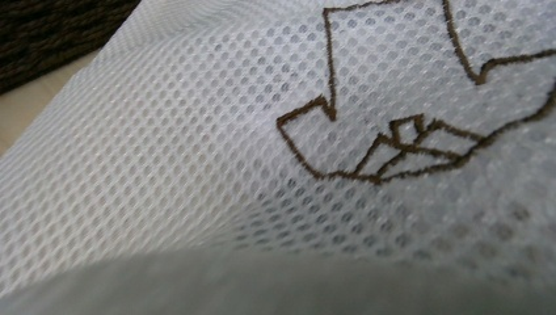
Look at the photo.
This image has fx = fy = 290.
how far away is pixel (89,19) from the basket at (53,33)
[centimeters]

That's roughly 2.6 cm.

How far away does the basket at (53,33) sit from the point where this was shot? [centimeters]

18.8 cm.

How far away from the viewer does pixel (75,68) sit? [centimeters]

20.5 cm.

Say the depth of pixel (89,19). [centimeters]

I'd say 20.0 cm.

